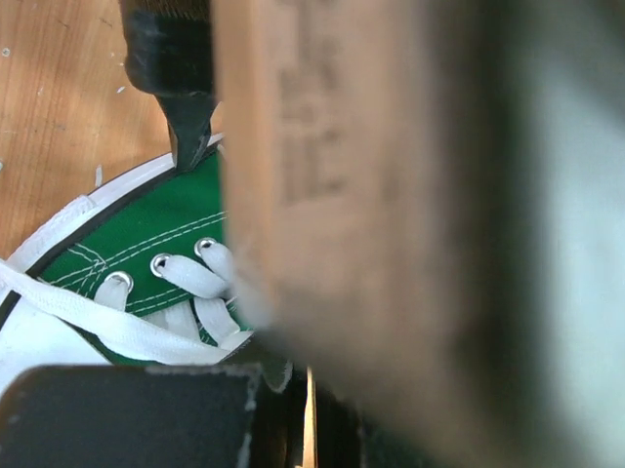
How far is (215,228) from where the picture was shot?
0.17m

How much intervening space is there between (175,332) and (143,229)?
0.04 meters

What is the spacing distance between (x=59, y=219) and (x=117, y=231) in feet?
0.07

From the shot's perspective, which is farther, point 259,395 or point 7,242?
point 7,242

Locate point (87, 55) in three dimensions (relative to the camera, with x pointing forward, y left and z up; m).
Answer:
(0.172, 0.092, 0.073)

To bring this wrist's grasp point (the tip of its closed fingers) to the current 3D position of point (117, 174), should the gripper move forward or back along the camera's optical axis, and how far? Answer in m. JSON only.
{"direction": "forward", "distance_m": 0.033}

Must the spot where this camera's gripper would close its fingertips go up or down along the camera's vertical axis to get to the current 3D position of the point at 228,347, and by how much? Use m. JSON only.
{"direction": "down", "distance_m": 0.022}

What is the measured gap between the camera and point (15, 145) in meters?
0.16

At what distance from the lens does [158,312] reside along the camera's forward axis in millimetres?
151

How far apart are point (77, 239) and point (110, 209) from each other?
0.052 feet

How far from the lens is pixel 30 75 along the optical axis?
16.2cm

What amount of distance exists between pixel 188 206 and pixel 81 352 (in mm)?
63

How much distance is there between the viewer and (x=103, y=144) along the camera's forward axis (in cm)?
17.8

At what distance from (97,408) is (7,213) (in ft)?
0.54

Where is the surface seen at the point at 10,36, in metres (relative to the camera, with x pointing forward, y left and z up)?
(0.158, 0.113, 0.074)

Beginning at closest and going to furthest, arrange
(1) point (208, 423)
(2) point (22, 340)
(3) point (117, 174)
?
(1) point (208, 423) → (2) point (22, 340) → (3) point (117, 174)

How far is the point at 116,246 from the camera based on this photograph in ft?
0.50

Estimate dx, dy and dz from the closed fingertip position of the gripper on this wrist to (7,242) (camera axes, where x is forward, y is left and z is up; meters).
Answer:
(0.013, 0.118, 0.016)

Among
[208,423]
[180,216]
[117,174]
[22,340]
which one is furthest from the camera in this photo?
[117,174]

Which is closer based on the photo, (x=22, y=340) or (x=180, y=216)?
(x=22, y=340)

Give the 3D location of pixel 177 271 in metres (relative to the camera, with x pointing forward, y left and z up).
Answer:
(0.152, 0.049, -0.014)

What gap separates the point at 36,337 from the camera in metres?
0.14

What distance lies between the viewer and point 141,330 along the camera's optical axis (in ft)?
0.47

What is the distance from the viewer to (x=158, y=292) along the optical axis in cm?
15.2

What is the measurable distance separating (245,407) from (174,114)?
10.5 centimetres

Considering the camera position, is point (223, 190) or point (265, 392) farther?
point (223, 190)

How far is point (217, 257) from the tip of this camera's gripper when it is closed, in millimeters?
37
